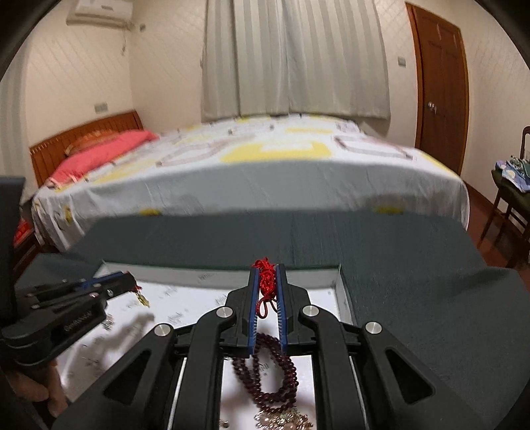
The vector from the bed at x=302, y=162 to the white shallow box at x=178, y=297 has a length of 13 in.
